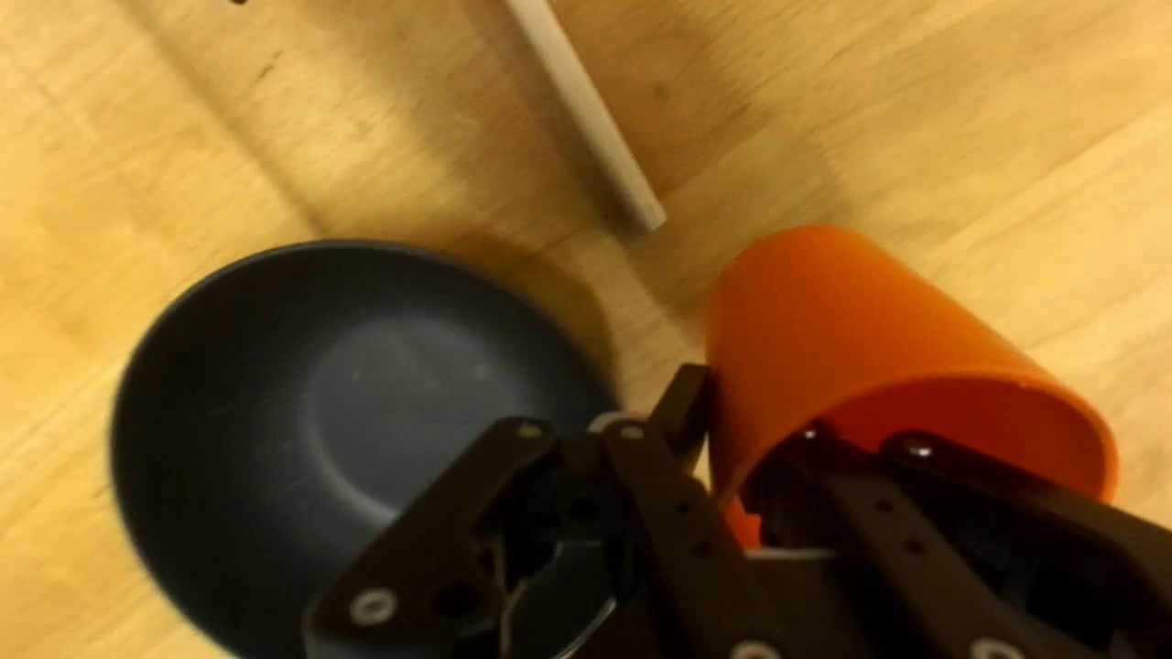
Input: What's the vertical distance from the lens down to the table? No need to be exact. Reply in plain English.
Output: It's 26 centimetres up.
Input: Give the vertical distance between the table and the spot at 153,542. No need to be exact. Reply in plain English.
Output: It's 6 centimetres up.
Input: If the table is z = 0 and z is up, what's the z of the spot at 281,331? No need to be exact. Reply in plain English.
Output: Its height is 2 centimetres.
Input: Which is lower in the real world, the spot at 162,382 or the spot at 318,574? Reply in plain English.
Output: The spot at 318,574 is lower.
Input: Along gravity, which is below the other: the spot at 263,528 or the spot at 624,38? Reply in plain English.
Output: The spot at 624,38 is lower.
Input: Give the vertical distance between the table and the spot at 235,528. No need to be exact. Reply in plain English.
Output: It's 4 centimetres up.
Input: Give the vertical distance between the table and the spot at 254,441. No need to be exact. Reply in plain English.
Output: Its height is 2 centimetres.
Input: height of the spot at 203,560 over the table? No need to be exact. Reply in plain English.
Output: Its height is 5 centimetres.
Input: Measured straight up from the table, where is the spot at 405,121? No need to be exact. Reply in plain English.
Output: Its height is 0 centimetres.
